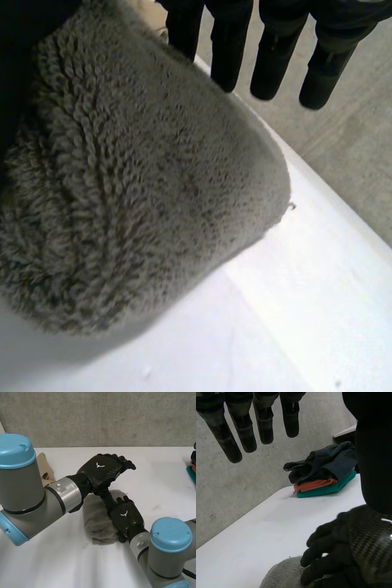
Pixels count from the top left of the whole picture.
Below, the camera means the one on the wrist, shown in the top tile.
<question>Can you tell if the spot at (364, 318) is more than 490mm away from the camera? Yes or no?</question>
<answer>no</answer>
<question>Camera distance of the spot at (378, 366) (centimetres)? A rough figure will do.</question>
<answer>Around 21cm.</answer>
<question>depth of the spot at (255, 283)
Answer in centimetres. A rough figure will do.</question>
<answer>The depth is 18cm.</answer>
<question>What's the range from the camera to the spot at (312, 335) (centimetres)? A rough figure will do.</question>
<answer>18cm, roughly.</answer>
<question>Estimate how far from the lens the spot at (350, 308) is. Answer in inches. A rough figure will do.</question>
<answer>Roughly 10in from the viewpoint.</answer>
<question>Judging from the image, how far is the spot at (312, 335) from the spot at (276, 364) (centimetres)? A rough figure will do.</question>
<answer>It's about 5cm.</answer>
